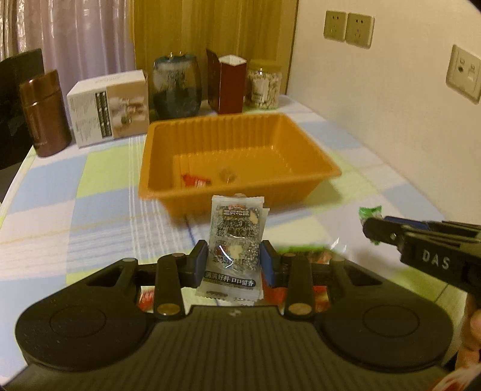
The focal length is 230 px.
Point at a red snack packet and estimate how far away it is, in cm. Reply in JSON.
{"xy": [191, 181], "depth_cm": 33.3}
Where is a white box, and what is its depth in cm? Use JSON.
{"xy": [107, 107], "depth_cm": 40.2}
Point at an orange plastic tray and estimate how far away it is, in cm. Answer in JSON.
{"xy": [274, 160], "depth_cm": 41.7}
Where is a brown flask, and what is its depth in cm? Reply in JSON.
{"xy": [50, 141], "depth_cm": 38.2}
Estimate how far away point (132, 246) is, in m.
0.257
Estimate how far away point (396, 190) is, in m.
0.371
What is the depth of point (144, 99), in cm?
42.9
